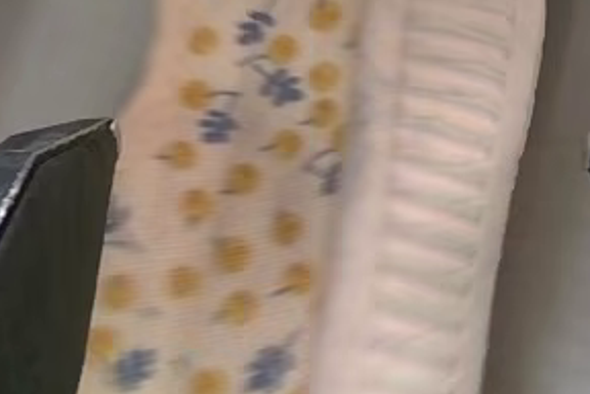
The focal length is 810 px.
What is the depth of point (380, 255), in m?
0.143
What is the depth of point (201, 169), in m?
0.142
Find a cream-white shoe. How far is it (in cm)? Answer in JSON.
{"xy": [269, 140], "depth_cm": 14.7}
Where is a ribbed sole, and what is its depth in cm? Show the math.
Pixel: (443, 140)
Edge pixels: (345, 190), (510, 210)
Apparent size = sqrt((510 - 345)^2 + (210 - 190)^2) = 166 px
Actual size: about 3.0 cm
Depth = focal length * actual size / apparent size = 810 * 3.0 / 166 = 14.6 cm
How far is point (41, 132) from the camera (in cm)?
9.0
